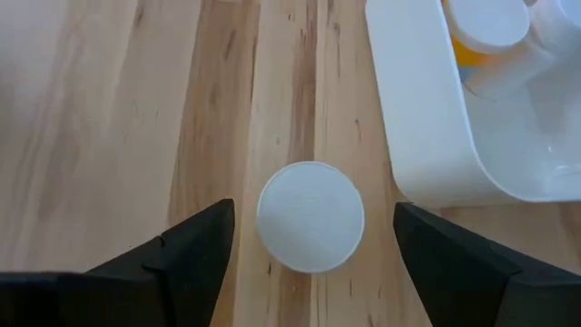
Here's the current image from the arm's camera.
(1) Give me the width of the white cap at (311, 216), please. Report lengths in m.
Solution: 0.046 m wide.
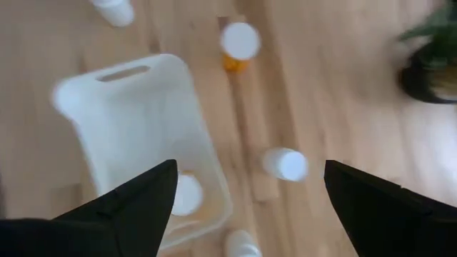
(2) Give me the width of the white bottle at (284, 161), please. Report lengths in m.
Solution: 0.035 m wide.
